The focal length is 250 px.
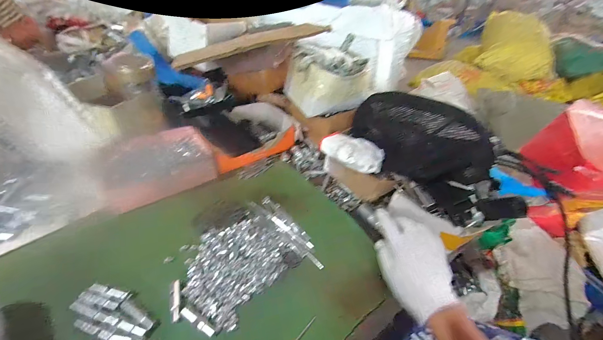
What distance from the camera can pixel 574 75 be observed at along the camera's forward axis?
1.65 metres

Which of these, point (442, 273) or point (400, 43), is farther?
point (400, 43)

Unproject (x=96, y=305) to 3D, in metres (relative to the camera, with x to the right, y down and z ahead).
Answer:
(-0.251, 0.166, 0.311)

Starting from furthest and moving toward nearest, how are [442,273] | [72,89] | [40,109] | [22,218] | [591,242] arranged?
1. [591,242]
2. [72,89]
3. [40,109]
4. [22,218]
5. [442,273]

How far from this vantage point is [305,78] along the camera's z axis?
47.7cm

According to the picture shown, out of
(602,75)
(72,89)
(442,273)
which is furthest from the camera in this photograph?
(602,75)

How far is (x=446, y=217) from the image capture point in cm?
40.8

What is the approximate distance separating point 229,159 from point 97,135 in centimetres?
28.4

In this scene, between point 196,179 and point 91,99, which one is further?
point 91,99

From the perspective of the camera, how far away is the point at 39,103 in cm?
45.4

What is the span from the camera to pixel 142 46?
59.2 centimetres

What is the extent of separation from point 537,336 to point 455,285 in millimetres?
245

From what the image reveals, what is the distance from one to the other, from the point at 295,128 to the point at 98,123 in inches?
15.70

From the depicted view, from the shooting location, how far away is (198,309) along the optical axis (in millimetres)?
320

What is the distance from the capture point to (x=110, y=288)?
32.6cm

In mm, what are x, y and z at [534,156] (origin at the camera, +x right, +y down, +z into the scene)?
(690, -41, 749)

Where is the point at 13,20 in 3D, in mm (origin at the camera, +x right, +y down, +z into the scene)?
(-1076, -557, 947)

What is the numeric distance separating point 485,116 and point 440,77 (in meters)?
0.32

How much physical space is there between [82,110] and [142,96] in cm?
11.2

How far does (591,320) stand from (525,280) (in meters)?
0.23

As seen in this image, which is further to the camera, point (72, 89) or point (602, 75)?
point (602, 75)

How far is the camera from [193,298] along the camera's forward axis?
32.9cm

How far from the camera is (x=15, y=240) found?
370 millimetres
